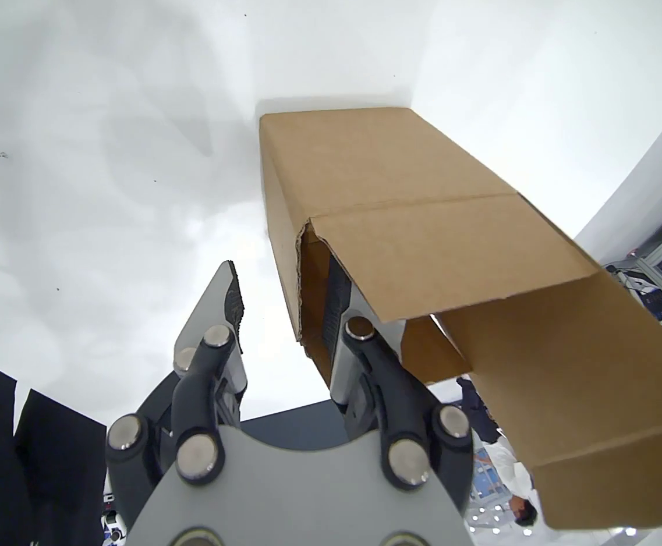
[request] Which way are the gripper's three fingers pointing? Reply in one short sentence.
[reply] The gripper has two fingers, not three, and they point up toward the top of the image.
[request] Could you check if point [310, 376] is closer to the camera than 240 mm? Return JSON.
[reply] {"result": false}
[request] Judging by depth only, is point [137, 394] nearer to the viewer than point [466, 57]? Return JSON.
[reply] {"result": false}
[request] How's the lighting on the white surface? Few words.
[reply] Bright, with some glare
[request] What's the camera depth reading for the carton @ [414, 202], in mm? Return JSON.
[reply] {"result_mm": 94}
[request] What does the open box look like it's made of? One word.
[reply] Cardboard
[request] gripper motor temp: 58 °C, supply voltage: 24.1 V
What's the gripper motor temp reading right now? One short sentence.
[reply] The gripper motor temp reads 58 °C.
